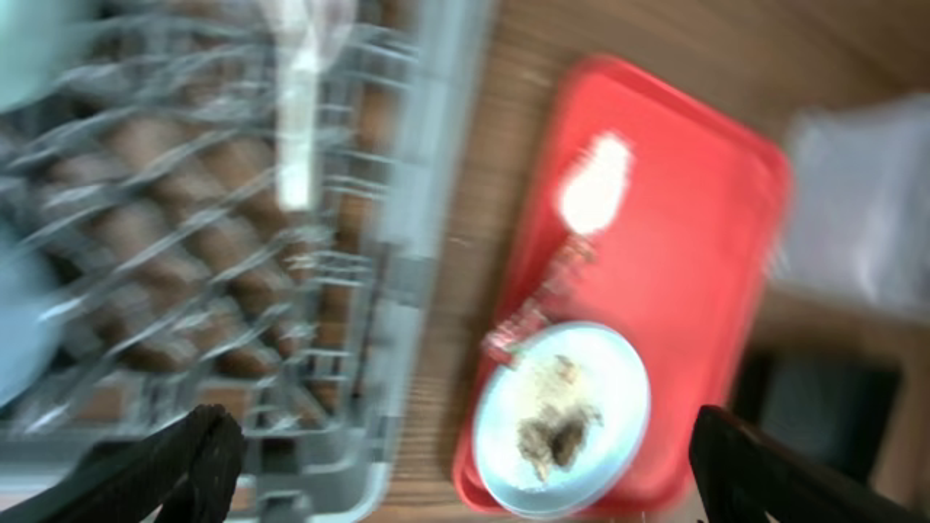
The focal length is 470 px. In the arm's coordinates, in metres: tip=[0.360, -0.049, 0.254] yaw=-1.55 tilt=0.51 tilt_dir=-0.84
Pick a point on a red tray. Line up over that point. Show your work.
Red tray: pixel (670, 284)
Spot straight below the gripper: (322, 263)
Offset right in the picture ~ 0.333 m
Offset up in the picture ~ -0.036 m
Picture right, in the arm's axes = (cos(yaw), sin(yaw)) = (cos(-1.55), sin(-1.55)) = (0.021, -1.000)
Picture up, in the arm's axes = (-sin(yaw), cos(yaw)) = (1.000, 0.021)
Move = offset right * picture right + offset up * picture up = 0.333 * (0.021, -1.000) + (-0.036) * (1.000, 0.021) = (-0.029, -0.334) m
Target = tip + move = (0.360, -0.049) + (-0.029, -0.334) = (0.331, -0.383) m
Distance to move = sqrt((-0.029)**2 + (-0.334)**2) = 0.335 m
Already lined up (within 0.02 m)? 0.335 >= 0.02, so no
